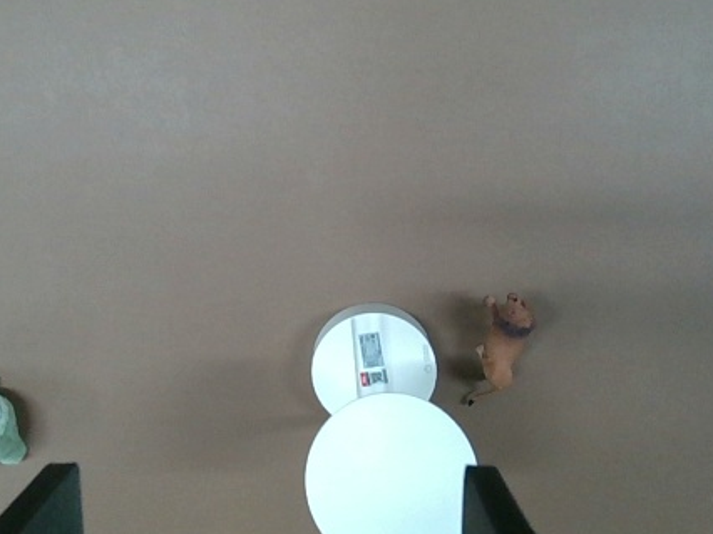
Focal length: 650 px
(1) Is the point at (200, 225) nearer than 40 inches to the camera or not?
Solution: Yes.
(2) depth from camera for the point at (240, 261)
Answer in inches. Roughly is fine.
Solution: 25 inches.
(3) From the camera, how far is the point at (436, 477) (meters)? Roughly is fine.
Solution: 0.45 meters.
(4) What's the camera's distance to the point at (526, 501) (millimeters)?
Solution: 684 millimeters.
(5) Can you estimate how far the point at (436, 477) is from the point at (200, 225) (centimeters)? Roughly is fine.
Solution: 33 centimeters.
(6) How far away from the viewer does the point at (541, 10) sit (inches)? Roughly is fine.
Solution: 23 inches.
